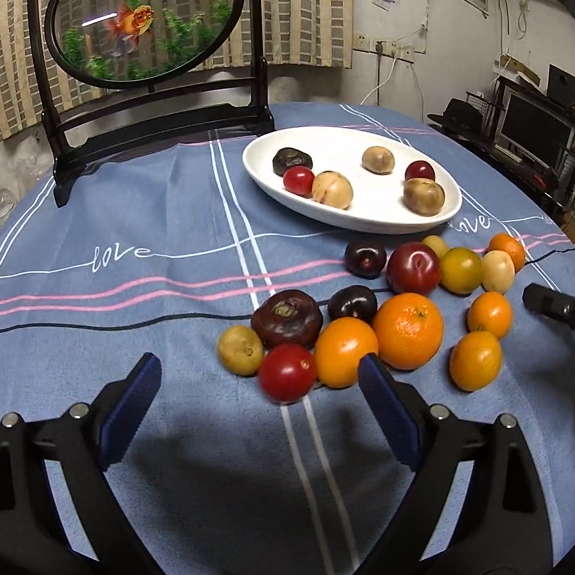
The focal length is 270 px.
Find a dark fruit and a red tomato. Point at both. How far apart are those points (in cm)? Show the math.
Dark fruit: pixel (365, 257), depth ~ 18.7 cm
Red tomato: pixel (286, 371), depth ~ 12.5 cm
Difference across the image ~ 8.8 cm
Depth difference = 18.7 - 12.5 = 6.2 cm
Total distance = sqrt(difference across the image**2 + depth difference**2) = sqrt(8.8**2 + 6.2**2) = 10.8 cm
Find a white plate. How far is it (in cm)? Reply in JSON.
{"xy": [378, 209], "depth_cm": 25.3}
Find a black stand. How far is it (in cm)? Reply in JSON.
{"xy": [254, 117], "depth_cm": 39.2}
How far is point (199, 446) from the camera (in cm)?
12.2
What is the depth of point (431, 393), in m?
0.133
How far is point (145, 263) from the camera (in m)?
0.204
